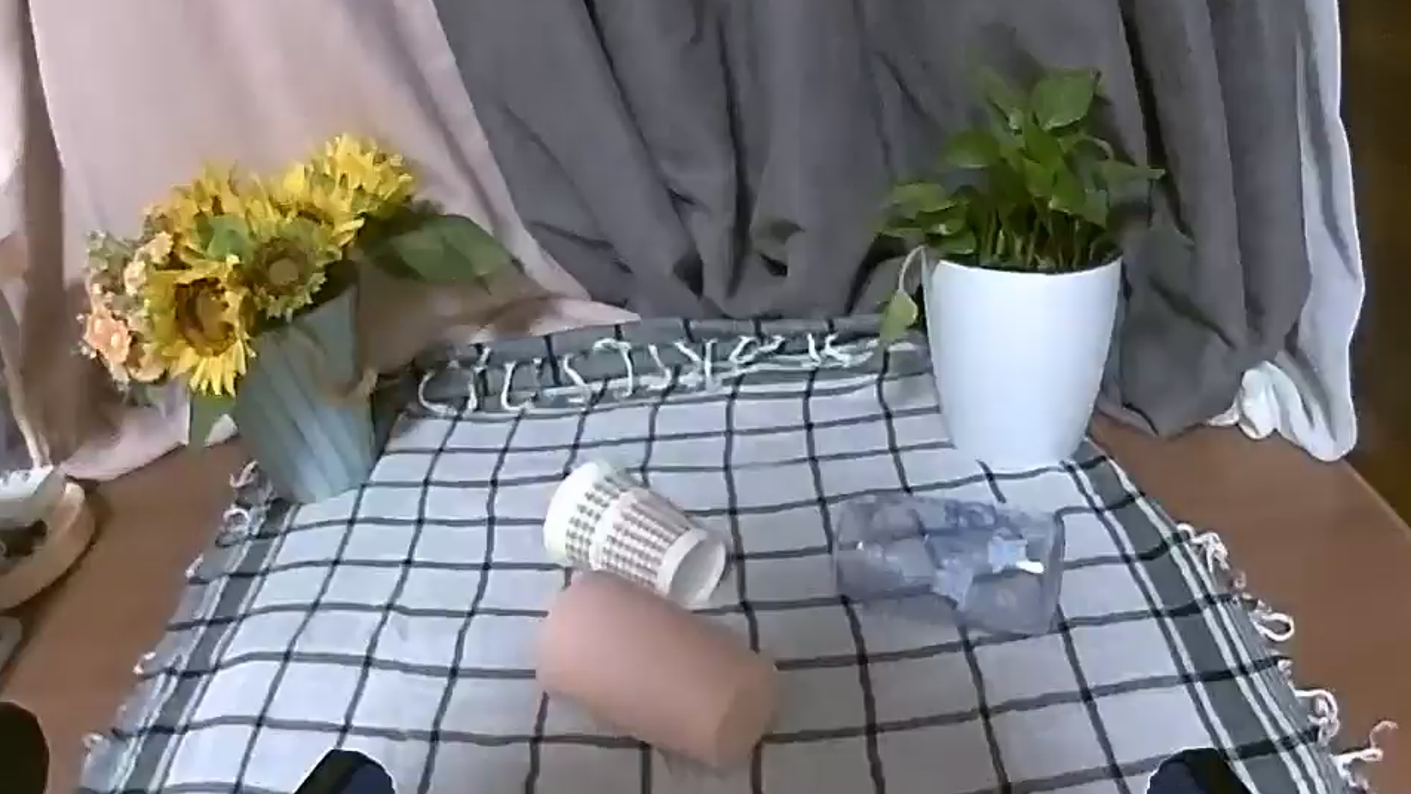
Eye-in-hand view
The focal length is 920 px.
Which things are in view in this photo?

In view are yellow and peach flowers in a vase, a leafy plant in a white pot, a patterned white cup, a pinkish-brown cylindrical object, a clear plastic item, a checked cloth, a wooden table and curtains.

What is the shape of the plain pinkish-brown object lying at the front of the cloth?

Roughly cylindrical

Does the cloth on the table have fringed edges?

Yes, it does

How wide do my fingers need to spread to hold the white pot located at column 1017, row 368, in mm?

About 119 millimetres, judging by the image.

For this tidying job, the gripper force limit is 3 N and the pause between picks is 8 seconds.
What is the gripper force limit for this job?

The gripper force limit is 3 N.

Identify the one closer to the camera: the white pot located at column 1017, row 368 or the table located at column 1336, row 606.

It's the table.

